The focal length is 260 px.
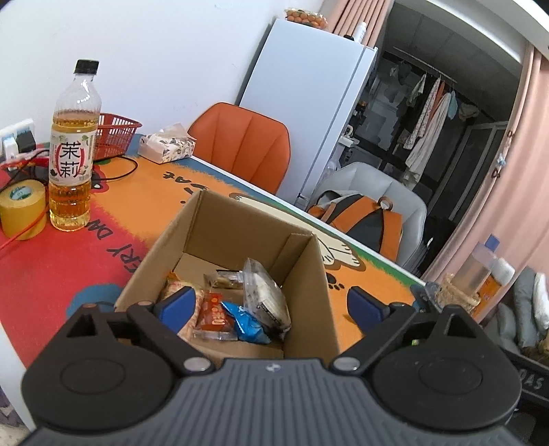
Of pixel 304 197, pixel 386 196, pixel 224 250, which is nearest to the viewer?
pixel 224 250

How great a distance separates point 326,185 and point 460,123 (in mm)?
2844

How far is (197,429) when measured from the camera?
1.47 inches

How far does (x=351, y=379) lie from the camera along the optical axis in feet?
0.173

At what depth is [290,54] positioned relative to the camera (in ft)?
3.379

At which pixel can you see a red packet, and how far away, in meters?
(214, 317), 0.231 meters

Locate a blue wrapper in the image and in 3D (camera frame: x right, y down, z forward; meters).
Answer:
[247,321], at (-0.024, 0.091, 0.240)

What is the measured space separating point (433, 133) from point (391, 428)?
109.72 inches

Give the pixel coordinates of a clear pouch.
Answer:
(264,292)

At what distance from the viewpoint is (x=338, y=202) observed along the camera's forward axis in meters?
0.924

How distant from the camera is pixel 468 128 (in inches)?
92.41

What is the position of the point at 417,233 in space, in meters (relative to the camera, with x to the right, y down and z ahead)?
(0.540, 0.019, 0.842)

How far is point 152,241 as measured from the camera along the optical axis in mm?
337

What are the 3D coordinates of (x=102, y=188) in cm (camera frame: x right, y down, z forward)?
(-31.1, -7.3, 38.8)

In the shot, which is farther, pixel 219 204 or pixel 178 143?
pixel 178 143

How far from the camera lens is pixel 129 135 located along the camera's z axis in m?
0.520

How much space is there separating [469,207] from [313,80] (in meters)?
1.321

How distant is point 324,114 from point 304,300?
1061mm

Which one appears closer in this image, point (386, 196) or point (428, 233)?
point (386, 196)

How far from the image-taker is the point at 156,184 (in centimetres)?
48.1

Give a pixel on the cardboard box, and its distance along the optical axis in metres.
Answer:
(305, 274), 0.285 metres
